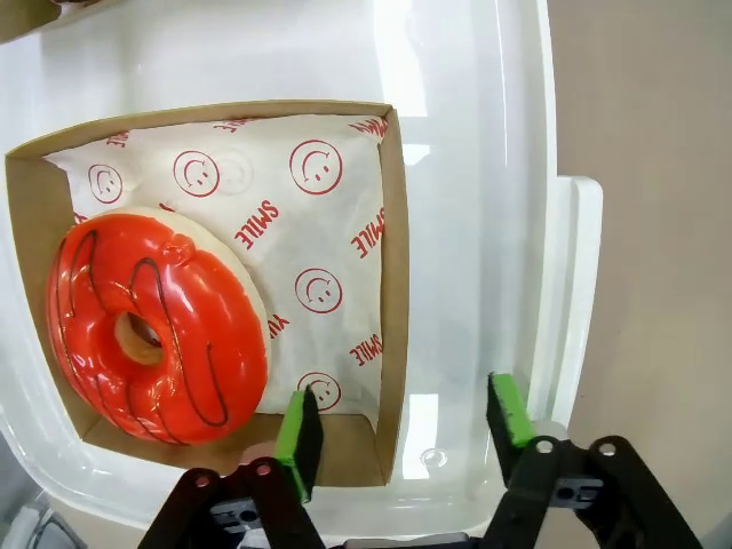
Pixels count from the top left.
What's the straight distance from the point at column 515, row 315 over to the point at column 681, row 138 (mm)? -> Roughly 113 millimetres
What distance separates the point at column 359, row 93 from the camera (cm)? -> Roughly 13.2 centimetres
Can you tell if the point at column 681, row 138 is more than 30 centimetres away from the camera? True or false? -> False
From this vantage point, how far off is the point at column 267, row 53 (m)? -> Roughly 0.124 metres
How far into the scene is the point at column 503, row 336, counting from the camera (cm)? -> Roughly 16.2 centimetres
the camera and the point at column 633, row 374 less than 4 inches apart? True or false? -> False
